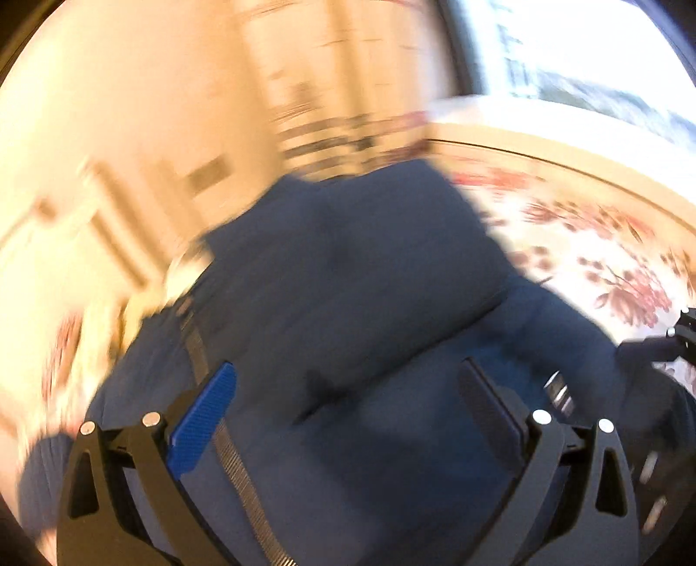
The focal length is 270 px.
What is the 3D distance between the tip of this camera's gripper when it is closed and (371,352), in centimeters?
4.9

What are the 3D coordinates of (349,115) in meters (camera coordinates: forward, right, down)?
(0.550, 0.006, -0.409)

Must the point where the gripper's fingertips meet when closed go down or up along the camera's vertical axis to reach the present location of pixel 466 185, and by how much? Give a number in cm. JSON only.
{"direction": "up", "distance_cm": 17.2}

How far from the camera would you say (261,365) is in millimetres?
203

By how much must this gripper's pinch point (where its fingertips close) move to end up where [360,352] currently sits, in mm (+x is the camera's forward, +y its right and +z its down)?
(48, 9, 10)

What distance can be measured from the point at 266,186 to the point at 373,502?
3.622ft

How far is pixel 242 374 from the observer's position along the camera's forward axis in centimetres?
20.4

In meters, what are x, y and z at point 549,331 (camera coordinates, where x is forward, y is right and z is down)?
(0.141, 0.136, 0.030)

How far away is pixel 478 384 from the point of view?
0.087 m

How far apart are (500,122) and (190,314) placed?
533 mm

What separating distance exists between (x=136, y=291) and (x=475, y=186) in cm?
116.3

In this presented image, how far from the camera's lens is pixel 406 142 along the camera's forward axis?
0.422 metres

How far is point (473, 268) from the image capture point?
188mm

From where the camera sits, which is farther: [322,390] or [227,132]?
[227,132]

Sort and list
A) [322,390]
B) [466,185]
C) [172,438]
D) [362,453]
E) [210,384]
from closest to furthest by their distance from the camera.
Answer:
[172,438]
[210,384]
[362,453]
[322,390]
[466,185]

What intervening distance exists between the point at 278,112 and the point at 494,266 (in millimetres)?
776

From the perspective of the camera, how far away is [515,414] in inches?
2.53

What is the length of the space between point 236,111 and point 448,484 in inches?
45.01

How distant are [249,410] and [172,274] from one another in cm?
88.2

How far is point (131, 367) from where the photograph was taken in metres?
0.253

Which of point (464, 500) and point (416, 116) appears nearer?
point (464, 500)

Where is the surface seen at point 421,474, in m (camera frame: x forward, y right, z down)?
(0.114, 0.039, 0.100)

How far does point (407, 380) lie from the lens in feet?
0.511

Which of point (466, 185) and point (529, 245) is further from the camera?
point (466, 185)

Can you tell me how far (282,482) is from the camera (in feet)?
0.435

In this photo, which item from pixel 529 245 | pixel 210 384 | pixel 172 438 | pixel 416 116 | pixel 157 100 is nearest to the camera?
pixel 172 438

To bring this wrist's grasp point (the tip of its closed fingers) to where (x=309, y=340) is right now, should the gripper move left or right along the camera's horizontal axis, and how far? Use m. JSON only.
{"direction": "left", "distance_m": 0.029}
